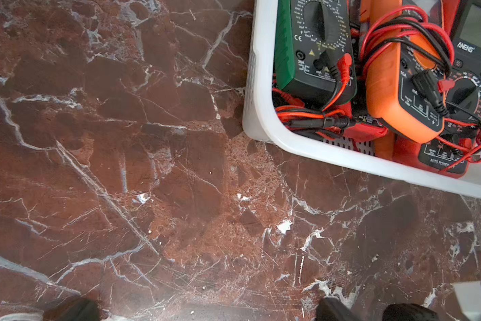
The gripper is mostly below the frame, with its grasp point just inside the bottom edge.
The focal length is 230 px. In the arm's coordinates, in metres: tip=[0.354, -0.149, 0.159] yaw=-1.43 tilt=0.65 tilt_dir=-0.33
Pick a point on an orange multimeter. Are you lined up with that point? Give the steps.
Orange multimeter: pixel (403, 110)
Spot straight below the gripper: (160, 248)
Offset right in the picture ≈ 0.188 m
Offset up in the picture ≈ 0.115 m
Picture right, in the arm's axes = (cos(yaw), sin(yaw)) = (cos(-1.43), sin(-1.43)) = (0.140, -0.990)
Picture up, in the arm's axes = (-sin(yaw), cos(yaw)) = (0.990, 0.140)
Move = offset right × picture right + offset up × picture up = 0.188 × (0.140, -0.990) + 0.115 × (0.990, 0.140) = (0.140, -0.170) m
New position = tip + move = (0.354, -0.149) + (0.140, -0.170) = (0.494, -0.319) m
Length of the move = √(0.140² + (-0.170)²) = 0.220 m
Lined up (within 0.02 m)? 0.220 ≥ 0.02, so no
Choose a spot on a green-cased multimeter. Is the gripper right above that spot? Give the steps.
Green-cased multimeter: pixel (313, 31)
Spot straight below the gripper: (160, 248)
Offset right in the picture ≈ 0.127 m
Offset up in the picture ≈ 0.192 m
Picture right, in the arm's axes = (cos(yaw), sin(yaw)) = (cos(-1.43), sin(-1.43)) = (0.140, -0.990)
Picture up, in the arm's axes = (-sin(yaw), cos(yaw)) = (0.990, 0.140)
Move = offset right × picture right + offset up × picture up = 0.127 × (0.140, -0.990) + 0.192 × (0.990, 0.140) = (0.208, -0.099) m
New position = tip + move = (0.354, -0.149) + (0.208, -0.099) = (0.562, -0.248) m
Length of the move = √(0.208² + (-0.099)²) = 0.230 m
Lined up (within 0.02 m)? 0.230 ≥ 0.02, so no
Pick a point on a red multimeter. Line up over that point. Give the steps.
Red multimeter: pixel (476, 35)
Spot straight below the gripper: (160, 248)
Offset right in the picture ≈ 0.322 m
Offset up in the picture ≈ 0.211 m
Picture right, in the arm's axes = (cos(yaw), sin(yaw)) = (cos(-1.43), sin(-1.43)) = (0.140, -0.990)
Picture up, in the arm's axes = (-sin(yaw), cos(yaw)) = (0.990, 0.140)
Move = offset right × picture right + offset up × picture up = 0.322 × (0.140, -0.990) + 0.211 × (0.990, 0.140) = (0.254, -0.289) m
New position = tip + move = (0.354, -0.149) + (0.254, -0.289) = (0.608, -0.438) m
Length of the move = √(0.254² + (-0.289)²) = 0.385 m
Lined up already (within 0.02 m)? 0.385 ≥ 0.02, so no
